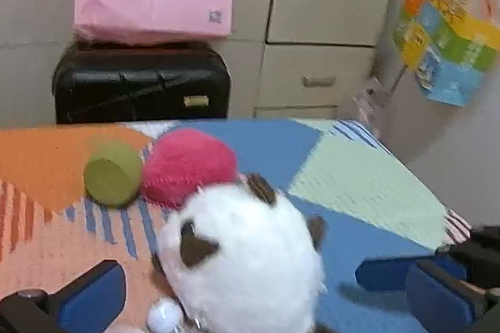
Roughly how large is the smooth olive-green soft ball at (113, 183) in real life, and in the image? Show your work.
Physical size ≈ 4.2 cm
Endpoints: (113, 142), (113, 206)
Size in the image = 206 - 142 = 64 px
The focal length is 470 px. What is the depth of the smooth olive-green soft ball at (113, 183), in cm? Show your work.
Depth = focal length · physical size / size in the image = 470 · 4.2 / 64 = 30.8 cm
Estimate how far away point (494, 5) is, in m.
0.818
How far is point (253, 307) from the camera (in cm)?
19.9
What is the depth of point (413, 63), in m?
0.954
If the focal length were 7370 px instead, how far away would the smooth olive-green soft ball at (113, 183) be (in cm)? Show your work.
Depth = focal length · physical size / size in the image = 7370 · 4.2 / 64 = 483.7 cm
